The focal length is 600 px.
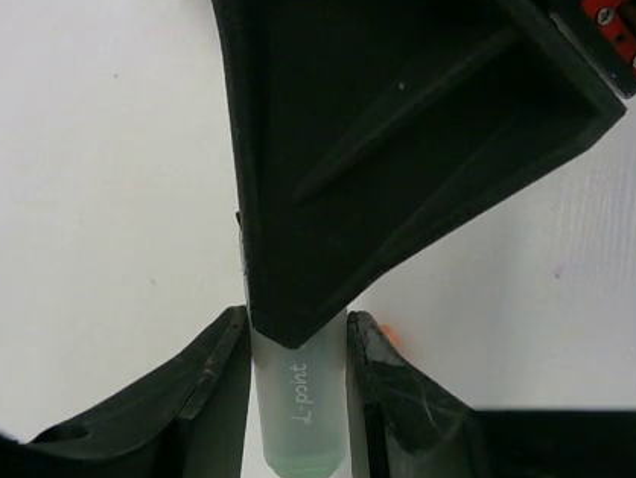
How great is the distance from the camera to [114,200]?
405 mm

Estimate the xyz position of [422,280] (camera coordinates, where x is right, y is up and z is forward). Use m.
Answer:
(0.062, -0.025, 0.354)

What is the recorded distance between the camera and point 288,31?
9.0 centimetres

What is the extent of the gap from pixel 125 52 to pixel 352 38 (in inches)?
14.12

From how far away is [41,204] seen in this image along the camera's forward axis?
0.418m

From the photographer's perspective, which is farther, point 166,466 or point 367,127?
point 367,127

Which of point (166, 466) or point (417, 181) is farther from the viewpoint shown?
point (417, 181)

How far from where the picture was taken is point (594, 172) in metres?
0.336

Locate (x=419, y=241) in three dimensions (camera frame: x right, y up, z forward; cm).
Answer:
(1.9, 0.0, 11.4)

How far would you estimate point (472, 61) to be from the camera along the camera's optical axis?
8.9cm

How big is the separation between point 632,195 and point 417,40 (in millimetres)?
286

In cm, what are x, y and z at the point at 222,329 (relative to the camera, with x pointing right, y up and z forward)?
(-2.0, -1.9, 12.7)

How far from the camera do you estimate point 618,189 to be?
1.091ft

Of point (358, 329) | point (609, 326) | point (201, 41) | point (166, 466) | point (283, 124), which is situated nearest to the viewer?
point (166, 466)

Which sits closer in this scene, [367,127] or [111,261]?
[367,127]

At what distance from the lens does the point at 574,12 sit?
0.081 meters

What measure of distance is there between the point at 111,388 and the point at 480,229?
0.860 ft

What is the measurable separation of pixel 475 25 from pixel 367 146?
2.6 centimetres

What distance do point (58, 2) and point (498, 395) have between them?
0.396 meters

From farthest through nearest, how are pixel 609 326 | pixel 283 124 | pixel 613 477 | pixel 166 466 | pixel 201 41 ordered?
pixel 201 41 > pixel 609 326 > pixel 283 124 > pixel 166 466 > pixel 613 477

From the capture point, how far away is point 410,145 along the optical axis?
104 millimetres

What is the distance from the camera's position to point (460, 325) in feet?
1.142

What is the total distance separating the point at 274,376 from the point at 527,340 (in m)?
0.236
